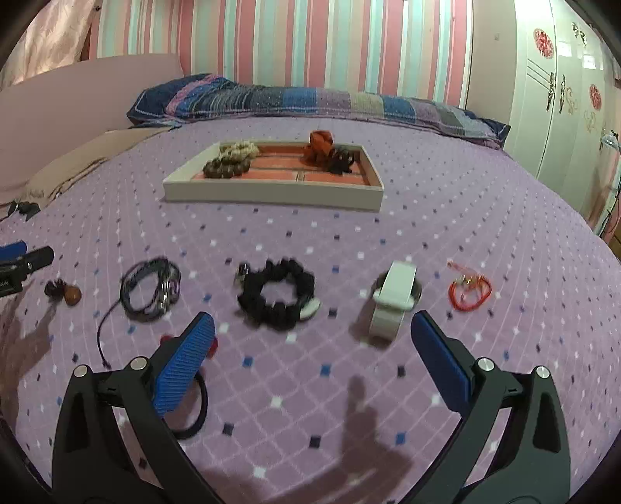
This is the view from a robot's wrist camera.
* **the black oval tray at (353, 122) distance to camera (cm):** black oval tray not visible
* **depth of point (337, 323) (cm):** 17.8
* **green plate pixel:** no green plate visible
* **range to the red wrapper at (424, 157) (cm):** not visible
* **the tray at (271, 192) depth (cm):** 31.4
